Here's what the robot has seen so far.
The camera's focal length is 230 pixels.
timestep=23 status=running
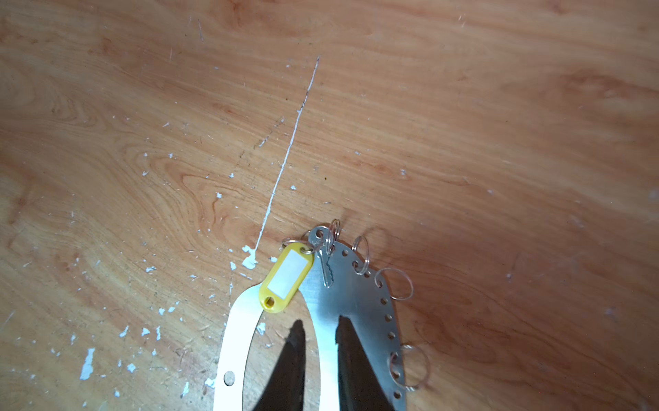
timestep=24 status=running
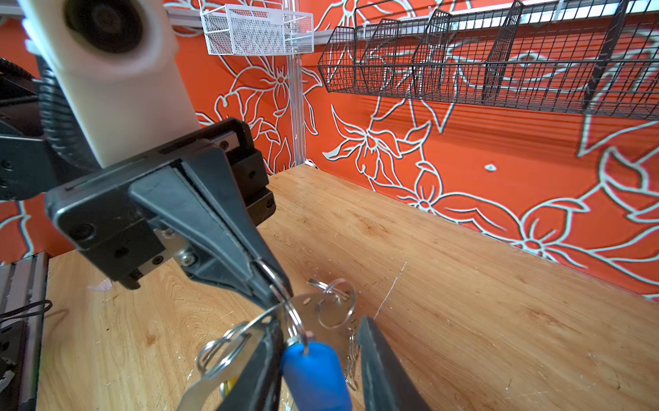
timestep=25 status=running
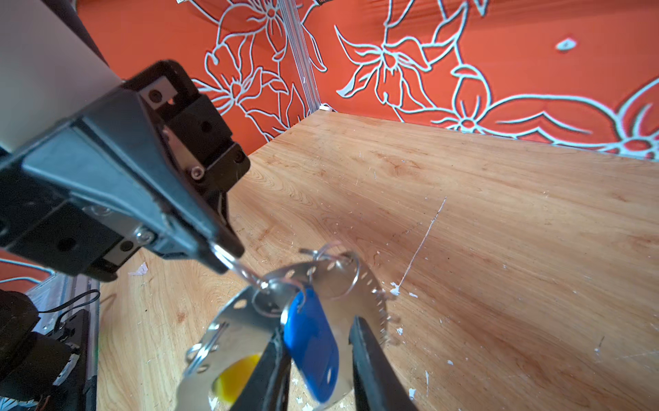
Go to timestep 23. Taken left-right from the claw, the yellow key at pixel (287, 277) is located 0.02 metres left.
